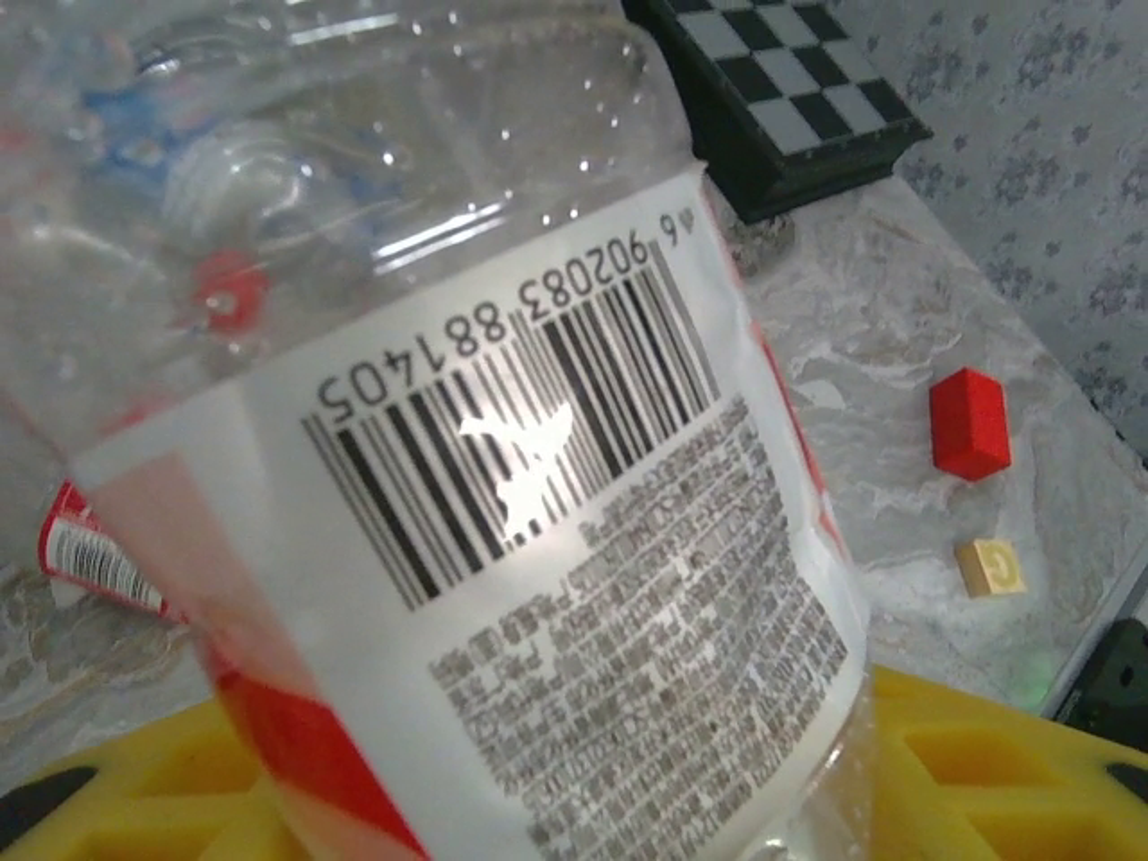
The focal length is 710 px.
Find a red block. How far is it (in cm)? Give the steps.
Position in the image: (965, 402)
Edges: (966, 368), (973, 479)
Span in pixels = sqrt((973 - 966)**2 + (479 - 368)**2) = 111 px
True span ~ 6.7 cm
Depth = focal length * true span / span in pixels = 710 * 6.7 / 111 = 42.9 cm
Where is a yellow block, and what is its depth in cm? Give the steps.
Position in the image: (991, 565)
Edges: (982, 540), (997, 594)
Span in pixels = sqrt((997 - 982)**2 + (594 - 540)**2) = 56 px
True span ~ 2.9 cm
Depth = focal length * true span / span in pixels = 710 * 2.9 / 56 = 36.8 cm
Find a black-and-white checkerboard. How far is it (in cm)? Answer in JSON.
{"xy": [802, 79], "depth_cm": 47.6}
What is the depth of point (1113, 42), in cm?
48.6
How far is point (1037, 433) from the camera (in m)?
0.474
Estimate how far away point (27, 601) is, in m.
0.230
